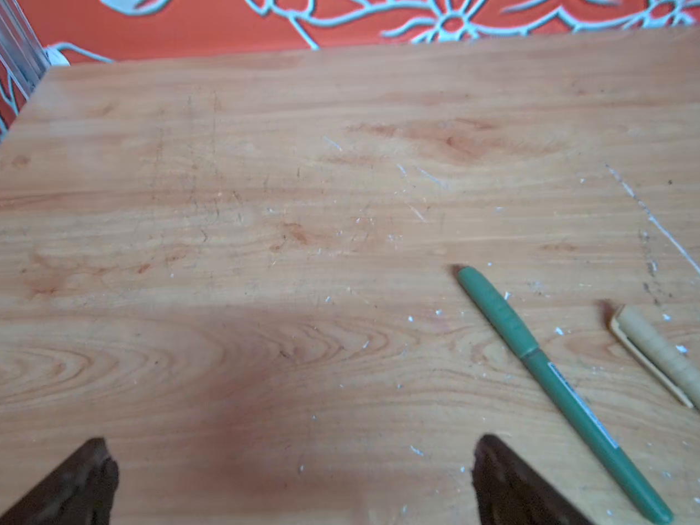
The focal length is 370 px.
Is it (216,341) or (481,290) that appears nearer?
(216,341)

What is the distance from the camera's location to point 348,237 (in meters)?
0.279

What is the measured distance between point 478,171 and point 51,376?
337 millimetres

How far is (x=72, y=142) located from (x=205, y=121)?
0.427 ft

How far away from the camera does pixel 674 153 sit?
0.343m

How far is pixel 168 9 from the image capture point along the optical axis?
1.239 feet

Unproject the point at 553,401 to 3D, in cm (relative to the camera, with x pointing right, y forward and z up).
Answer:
(10.7, 22.8, -7.0)

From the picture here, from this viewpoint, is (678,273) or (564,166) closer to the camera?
(678,273)

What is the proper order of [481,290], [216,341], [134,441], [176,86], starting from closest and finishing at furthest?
1. [134,441]
2. [216,341]
3. [481,290]
4. [176,86]

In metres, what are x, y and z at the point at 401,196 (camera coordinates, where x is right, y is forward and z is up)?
(0.038, 0.303, 0.049)

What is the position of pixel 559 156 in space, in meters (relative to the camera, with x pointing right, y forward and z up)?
(0.168, 0.336, 0.083)

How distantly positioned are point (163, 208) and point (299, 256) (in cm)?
12.1

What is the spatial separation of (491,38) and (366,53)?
0.454 ft

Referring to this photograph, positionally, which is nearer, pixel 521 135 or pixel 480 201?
pixel 480 201

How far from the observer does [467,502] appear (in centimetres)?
20.0

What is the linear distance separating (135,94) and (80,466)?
15.42 inches

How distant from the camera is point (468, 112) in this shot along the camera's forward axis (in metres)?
0.362

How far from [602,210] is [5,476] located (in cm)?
41.7

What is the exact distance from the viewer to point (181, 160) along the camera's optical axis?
312 millimetres

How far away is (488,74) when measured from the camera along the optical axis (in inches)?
15.54

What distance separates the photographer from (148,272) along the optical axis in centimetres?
25.0

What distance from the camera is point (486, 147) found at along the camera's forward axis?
1.107 feet

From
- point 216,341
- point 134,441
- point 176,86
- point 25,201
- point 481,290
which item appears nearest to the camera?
point 134,441
